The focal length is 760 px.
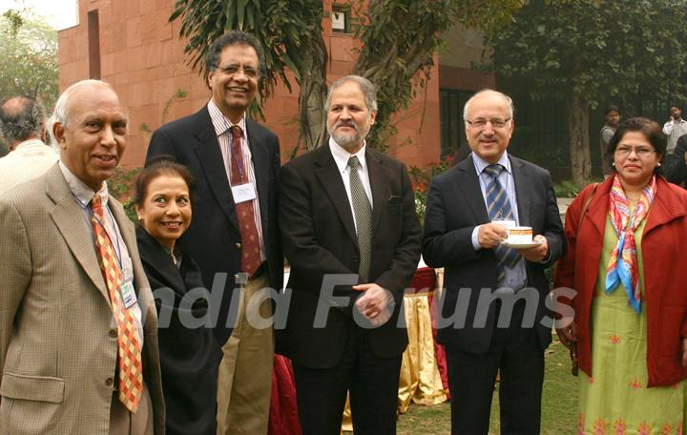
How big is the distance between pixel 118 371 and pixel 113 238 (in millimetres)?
427

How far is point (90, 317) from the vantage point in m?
2.25

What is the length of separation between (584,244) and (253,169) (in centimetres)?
161

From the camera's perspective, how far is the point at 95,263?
2.28 metres

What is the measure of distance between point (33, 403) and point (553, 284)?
2542mm

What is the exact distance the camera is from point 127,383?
7.90 feet

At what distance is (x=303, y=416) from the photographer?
3.43m

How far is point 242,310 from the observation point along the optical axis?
11.1 feet

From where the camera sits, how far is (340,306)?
3.30m

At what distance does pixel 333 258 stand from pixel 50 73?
41.8 meters

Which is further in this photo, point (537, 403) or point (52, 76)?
point (52, 76)

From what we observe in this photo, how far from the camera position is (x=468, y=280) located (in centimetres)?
355

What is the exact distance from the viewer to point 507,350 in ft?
11.5

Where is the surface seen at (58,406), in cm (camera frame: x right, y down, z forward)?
(-82, 55, 221)

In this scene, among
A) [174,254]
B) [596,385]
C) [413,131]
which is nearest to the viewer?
[174,254]

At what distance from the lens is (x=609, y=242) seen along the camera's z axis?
3.60 meters

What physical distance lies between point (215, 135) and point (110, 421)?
144cm

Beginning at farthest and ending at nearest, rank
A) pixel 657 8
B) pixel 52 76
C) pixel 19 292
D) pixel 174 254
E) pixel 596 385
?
pixel 52 76 > pixel 657 8 > pixel 596 385 > pixel 174 254 > pixel 19 292

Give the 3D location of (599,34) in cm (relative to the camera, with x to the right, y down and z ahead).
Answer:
(640, -456, 1906)

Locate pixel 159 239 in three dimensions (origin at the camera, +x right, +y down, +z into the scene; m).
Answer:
(-0.72, 0.09, 3.00)

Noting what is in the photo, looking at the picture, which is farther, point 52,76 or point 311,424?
point 52,76

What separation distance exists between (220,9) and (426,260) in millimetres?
5277

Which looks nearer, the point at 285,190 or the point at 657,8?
the point at 285,190
